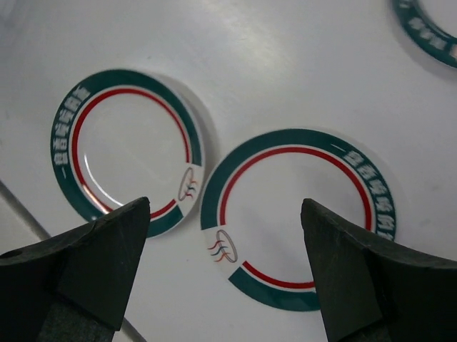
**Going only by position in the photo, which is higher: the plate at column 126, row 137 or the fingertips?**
the plate at column 126, row 137

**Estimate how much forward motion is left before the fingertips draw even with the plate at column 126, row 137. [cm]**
16.3 cm

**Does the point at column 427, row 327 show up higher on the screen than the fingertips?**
no

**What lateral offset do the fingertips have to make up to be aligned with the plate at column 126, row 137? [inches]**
5.0 in to the left

